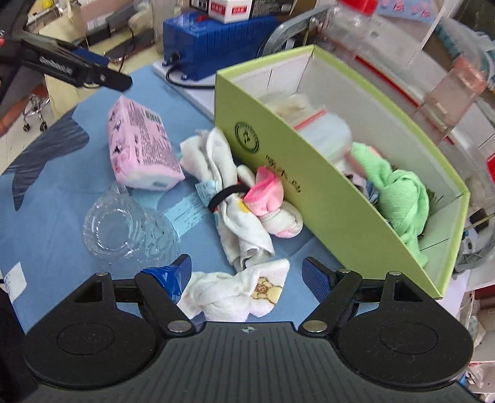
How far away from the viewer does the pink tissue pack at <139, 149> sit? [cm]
18.1 cm
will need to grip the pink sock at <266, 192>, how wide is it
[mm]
30 mm
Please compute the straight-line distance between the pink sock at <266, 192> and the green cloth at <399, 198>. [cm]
13.8 cm
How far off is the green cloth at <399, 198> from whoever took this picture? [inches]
7.9 in
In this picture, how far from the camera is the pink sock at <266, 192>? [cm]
20.0 cm
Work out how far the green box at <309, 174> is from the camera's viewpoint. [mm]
178 mm
